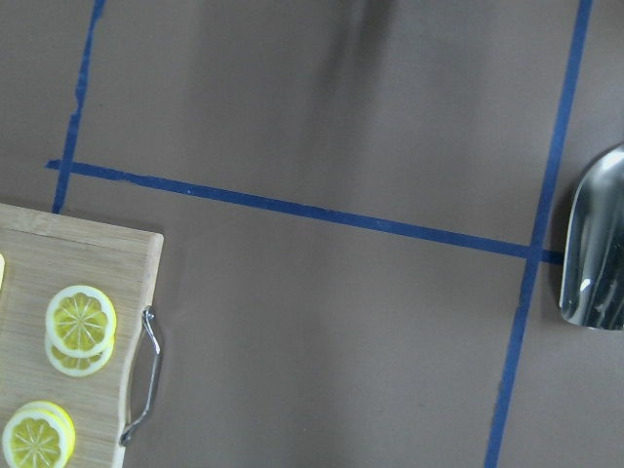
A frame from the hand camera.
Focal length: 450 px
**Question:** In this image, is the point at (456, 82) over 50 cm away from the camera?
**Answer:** No

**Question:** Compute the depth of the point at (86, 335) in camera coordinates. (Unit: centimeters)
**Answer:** ~36.6 cm

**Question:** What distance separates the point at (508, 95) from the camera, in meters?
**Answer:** ~0.364 m

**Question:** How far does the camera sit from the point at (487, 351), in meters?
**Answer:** ~0.364 m

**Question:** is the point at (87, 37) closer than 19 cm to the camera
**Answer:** No

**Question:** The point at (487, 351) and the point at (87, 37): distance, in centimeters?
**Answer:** ~43.2 cm

